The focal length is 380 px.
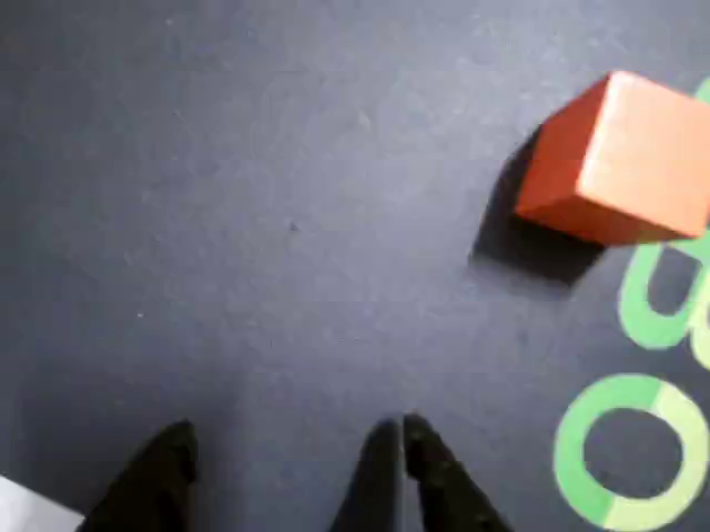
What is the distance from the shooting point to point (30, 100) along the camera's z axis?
0.090 meters

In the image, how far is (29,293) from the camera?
0.297 ft

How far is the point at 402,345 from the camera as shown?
3.75 inches

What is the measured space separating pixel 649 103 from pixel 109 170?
0.114 m

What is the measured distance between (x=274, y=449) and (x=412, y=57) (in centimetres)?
10.2

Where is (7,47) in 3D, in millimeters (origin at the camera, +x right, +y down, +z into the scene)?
(-85, -55, 91)

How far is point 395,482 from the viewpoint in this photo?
0.096 m

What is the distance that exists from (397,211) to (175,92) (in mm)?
60

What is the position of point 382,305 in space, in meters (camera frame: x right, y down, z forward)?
(0.007, 0.008, 0.095)

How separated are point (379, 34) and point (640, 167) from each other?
0.065m

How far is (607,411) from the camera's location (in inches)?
3.85

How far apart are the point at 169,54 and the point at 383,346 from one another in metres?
0.087

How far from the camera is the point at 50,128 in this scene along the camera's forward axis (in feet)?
0.296

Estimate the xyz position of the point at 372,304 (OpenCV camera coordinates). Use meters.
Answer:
(0.005, 0.008, 0.095)

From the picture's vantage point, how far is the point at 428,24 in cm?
9.5

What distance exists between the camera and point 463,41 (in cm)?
9.5

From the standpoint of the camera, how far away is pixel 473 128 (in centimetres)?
9.6
